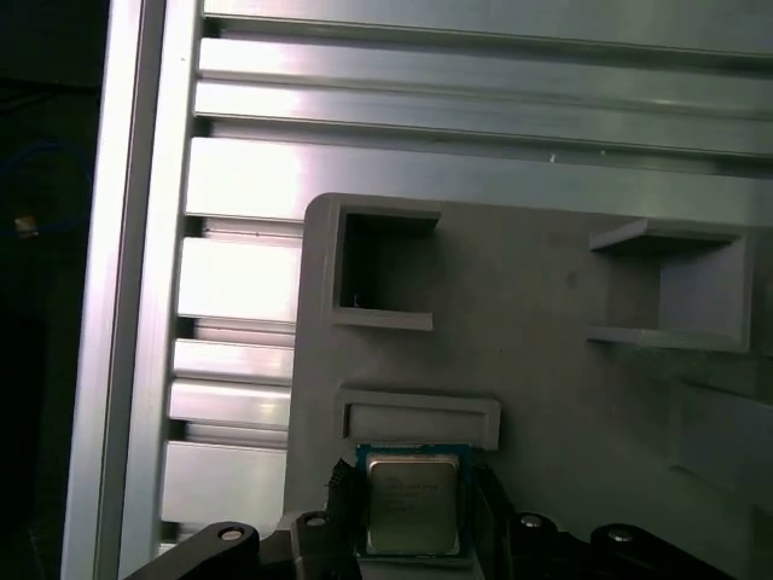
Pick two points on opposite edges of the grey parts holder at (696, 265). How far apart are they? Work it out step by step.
Actual span ≈ 3.7 cm
Edge pixels: (666, 347), (673, 223)
Span in the image = √((673 - 666)² + (347 - 223)²) = 124 px
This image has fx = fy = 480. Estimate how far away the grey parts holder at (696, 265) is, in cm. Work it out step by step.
Distance = focal length × actual span / span in the image = 480 × 3.7 / 124 = 14.3 cm
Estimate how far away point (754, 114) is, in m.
0.188
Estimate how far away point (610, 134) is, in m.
0.188
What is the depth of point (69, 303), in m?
1.044
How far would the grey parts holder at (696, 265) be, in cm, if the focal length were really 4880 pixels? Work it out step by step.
Distance = focal length × actual span / span in the image = 4880 × 3.7 / 124 = 145.6 cm
